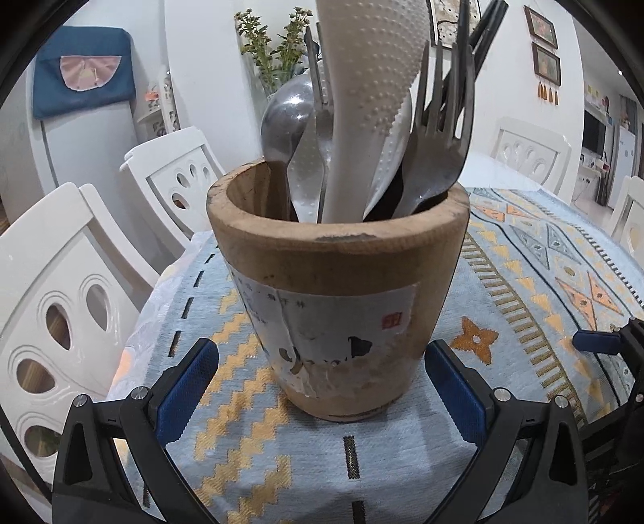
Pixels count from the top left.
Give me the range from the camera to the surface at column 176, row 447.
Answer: ~11.1 centimeters.
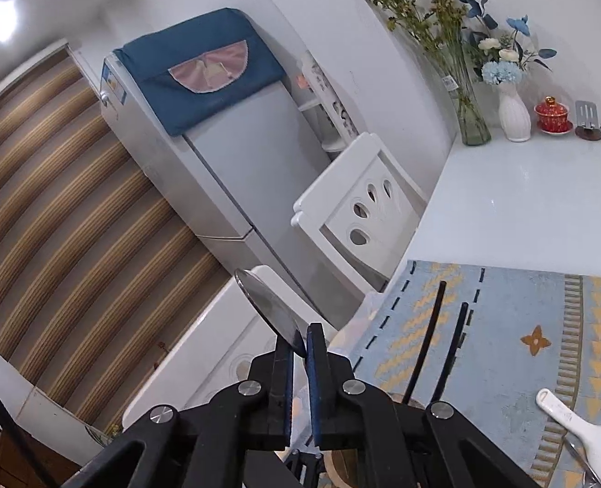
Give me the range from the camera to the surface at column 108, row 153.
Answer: ~118.5 centimeters.
